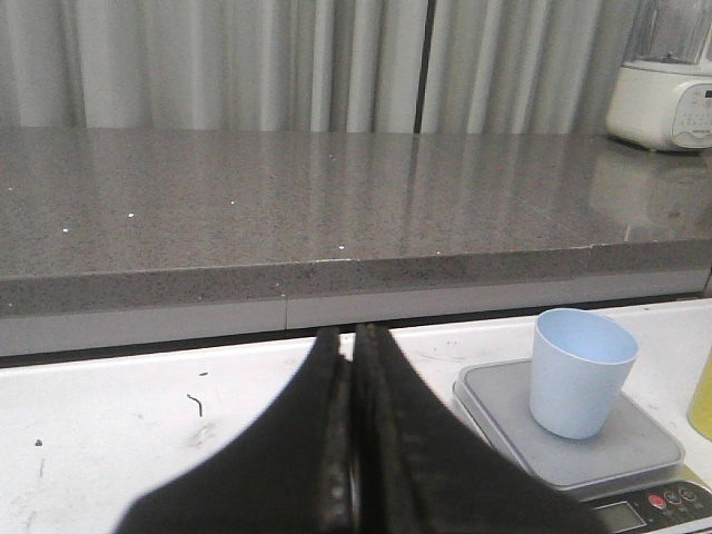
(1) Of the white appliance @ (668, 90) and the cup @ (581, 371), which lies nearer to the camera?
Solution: cup
